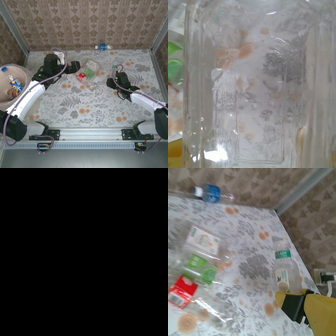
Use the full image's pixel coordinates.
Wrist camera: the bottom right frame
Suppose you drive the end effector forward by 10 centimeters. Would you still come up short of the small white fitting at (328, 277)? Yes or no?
Yes
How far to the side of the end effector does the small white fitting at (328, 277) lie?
Right by 7.7 inches
